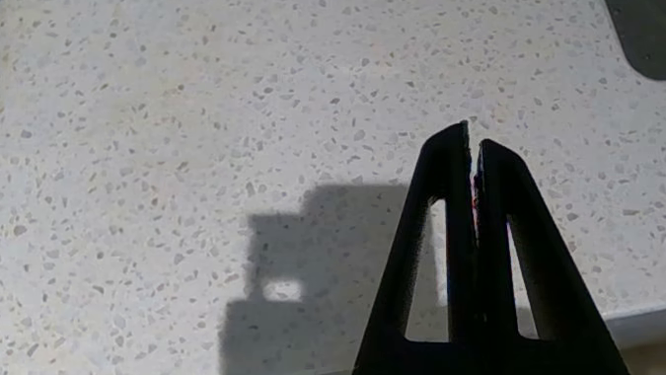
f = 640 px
Find the depth of the spot at pixel (261, 314). In millimetres, please. Leave out the unit.
Answer: 244
So how far is the spot at pixel (545, 166) from the spot at pixel (271, 26)? In millimetres, please. Leave out the unit.
Answer: 134
Please report the distance between the lens and the spot at pixel (382, 216). In millimetres, please. Leave out the unit.
Answer: 255
Tell me how far into the scene the spot at pixel (545, 166) sits, measured from the camera. In millimetres, please. Leave out the unit.
Answer: 261
What is the distance between the spot at pixel (289, 67) and the spot at pixel (501, 16), measured point to point? In millimetres, please. Leave out the unit.
Answer: 100
The spot at pixel (48, 37) is how far from the camera? In millimetres, please. Leave out the unit.
Answer: 288
Please tell me the depth of the spot at pixel (289, 67) as seen from the camera. In millimetres, please. Leave out the unit.
Answer: 280
What's the camera's distance to the spot at pixel (271, 26)? In millimetres, please. Leave out the unit.
Answer: 288
